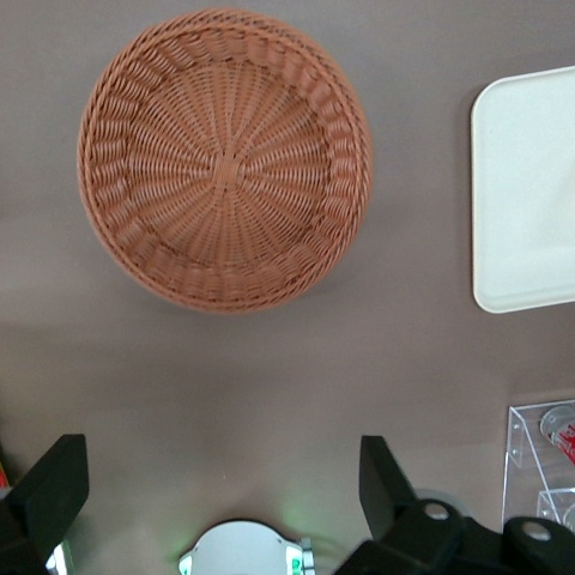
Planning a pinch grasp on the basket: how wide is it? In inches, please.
The basket: about 11.4 inches.
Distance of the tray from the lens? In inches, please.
The depth is 20.5 inches.
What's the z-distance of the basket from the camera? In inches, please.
Roughly 19.7 inches from the viewpoint.
